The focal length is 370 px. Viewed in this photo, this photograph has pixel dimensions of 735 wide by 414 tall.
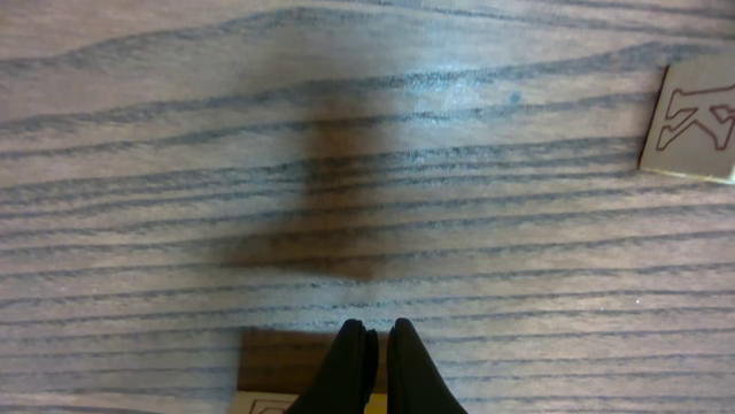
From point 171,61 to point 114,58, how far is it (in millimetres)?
15

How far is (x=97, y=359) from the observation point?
11.6cm

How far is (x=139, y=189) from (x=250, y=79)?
4.5cm

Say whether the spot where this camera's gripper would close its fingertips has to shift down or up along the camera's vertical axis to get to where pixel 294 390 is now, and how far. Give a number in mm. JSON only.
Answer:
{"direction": "down", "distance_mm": 26}

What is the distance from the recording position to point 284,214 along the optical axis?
11.0 cm

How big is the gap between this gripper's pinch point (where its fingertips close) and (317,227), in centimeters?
3.5

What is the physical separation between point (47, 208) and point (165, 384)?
0.06 meters

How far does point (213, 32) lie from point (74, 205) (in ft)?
0.21

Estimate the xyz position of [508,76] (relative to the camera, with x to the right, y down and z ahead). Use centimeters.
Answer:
(3.9, -3.7, 10.5)

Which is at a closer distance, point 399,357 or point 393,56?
point 399,357

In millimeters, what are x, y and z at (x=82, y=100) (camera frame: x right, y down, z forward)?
(-79, -29, 101)

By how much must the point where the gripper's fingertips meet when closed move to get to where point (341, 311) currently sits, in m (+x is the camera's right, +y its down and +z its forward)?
(-0.007, -0.002, 0.021)

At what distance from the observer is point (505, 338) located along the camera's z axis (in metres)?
0.12

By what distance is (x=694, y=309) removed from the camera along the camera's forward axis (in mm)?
121

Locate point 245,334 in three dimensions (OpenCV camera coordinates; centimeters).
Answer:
(-3.9, 3.9, 11.6)

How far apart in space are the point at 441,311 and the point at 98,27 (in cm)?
12.6

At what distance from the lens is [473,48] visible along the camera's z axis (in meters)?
0.10

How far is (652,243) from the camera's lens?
0.12m

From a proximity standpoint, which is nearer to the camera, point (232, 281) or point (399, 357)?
point (399, 357)

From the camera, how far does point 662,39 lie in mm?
104

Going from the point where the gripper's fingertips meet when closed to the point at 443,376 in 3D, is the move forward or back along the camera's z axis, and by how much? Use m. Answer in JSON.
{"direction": "forward", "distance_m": 0.027}

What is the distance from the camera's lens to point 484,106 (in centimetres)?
10.6

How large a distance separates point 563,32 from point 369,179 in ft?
0.22

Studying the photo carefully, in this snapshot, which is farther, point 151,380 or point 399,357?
point 151,380

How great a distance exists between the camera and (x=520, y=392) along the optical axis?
12.4 cm
